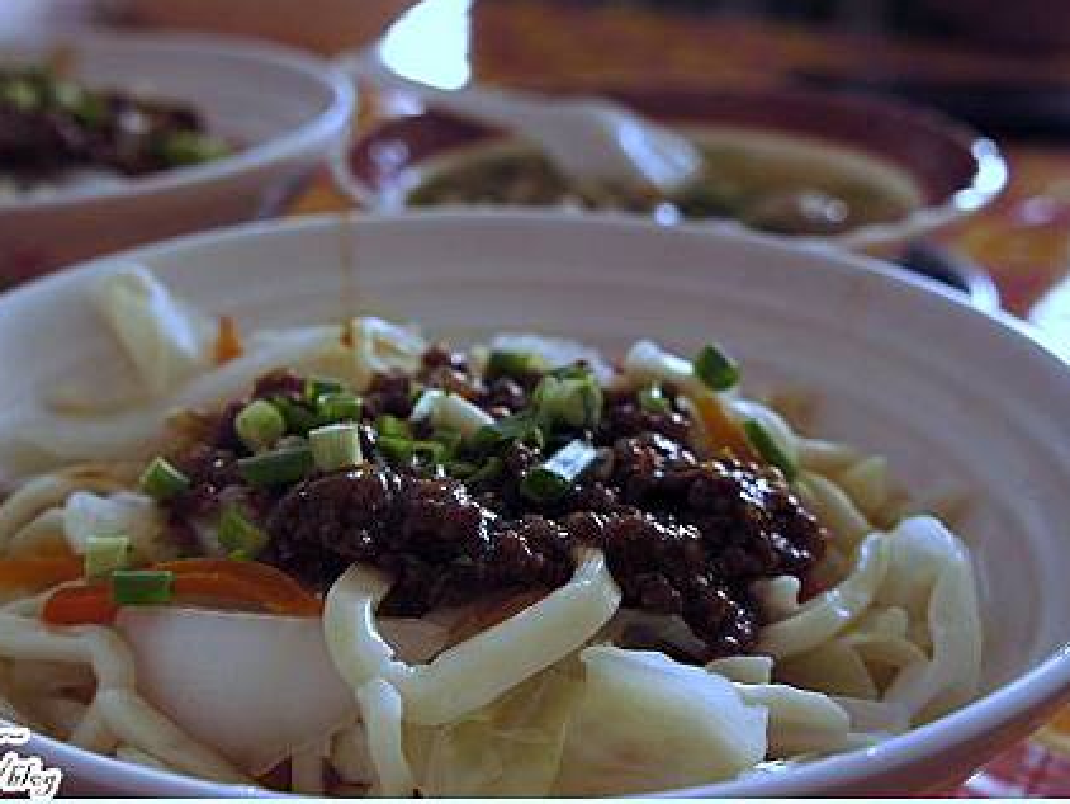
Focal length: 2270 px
d(the blurred bowl in background at (734, 130), the shredded cabbage at (655, 726)): 23.8 cm.
the blurred bowl in background at (734, 130)/the bowl of noodles at (477, 516) closer to camera: The bowl of noodles.
depth reading for the sliced carrot at (193, 587): 27.9 cm.
the shredded cabbage at (655, 726) depth: 25.9 cm.
